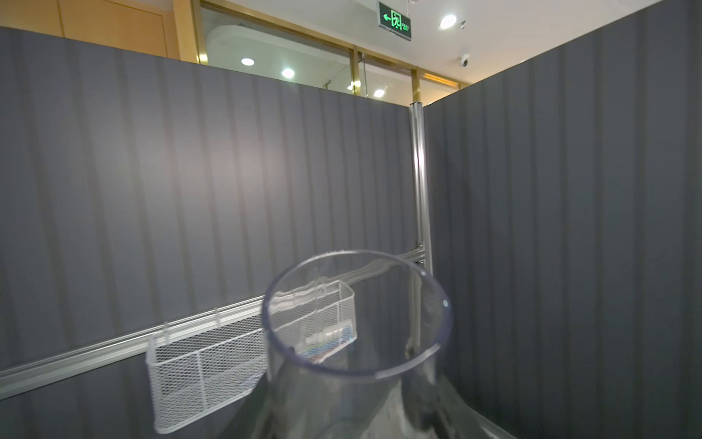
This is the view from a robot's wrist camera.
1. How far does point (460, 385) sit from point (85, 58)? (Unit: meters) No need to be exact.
1.22 meters
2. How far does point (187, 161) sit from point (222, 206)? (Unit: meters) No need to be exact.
0.10 meters
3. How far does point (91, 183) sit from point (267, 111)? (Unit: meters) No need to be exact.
0.34 meters
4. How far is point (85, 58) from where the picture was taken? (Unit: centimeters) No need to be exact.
40 centimeters
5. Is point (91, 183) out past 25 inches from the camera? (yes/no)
No
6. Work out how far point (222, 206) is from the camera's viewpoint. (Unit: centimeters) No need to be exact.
52 centimeters
